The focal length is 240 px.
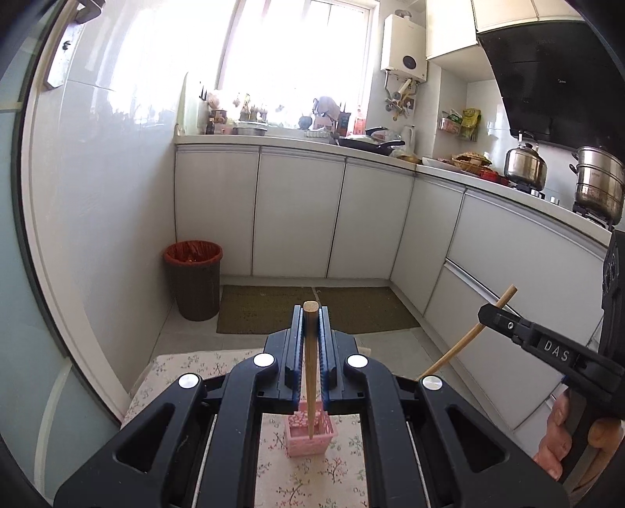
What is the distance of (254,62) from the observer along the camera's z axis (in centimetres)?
127.5

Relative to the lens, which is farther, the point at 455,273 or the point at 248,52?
the point at 248,52

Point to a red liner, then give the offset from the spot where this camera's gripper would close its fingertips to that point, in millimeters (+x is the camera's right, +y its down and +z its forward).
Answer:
(193, 254), offset (-552, -42, 891)

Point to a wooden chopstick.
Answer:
[311, 374]

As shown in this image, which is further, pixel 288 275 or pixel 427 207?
pixel 288 275

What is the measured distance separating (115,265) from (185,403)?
0.698 m

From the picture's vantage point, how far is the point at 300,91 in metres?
1.429

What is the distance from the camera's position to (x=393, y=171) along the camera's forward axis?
113.4 centimetres

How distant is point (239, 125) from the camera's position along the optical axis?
129.9 centimetres

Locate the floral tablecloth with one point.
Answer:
[297,476]

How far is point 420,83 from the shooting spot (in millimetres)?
1339

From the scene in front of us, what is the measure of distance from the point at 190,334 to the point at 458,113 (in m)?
1.978

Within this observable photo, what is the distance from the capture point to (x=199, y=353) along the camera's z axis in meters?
0.503

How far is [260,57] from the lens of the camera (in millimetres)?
1267

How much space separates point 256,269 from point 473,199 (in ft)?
3.496

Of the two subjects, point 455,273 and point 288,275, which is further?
point 288,275

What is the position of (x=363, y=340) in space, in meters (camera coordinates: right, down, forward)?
(0.225, 0.380, 1.015)

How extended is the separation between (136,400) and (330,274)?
3.661 ft

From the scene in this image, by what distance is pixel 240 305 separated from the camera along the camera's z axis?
112.5cm

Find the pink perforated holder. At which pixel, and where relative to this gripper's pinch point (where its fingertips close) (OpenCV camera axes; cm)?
(313, 442), offset (0.2, 25.9, 16.4)

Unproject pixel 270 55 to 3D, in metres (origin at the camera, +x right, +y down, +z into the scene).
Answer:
(-0.306, -1.442, 1.274)
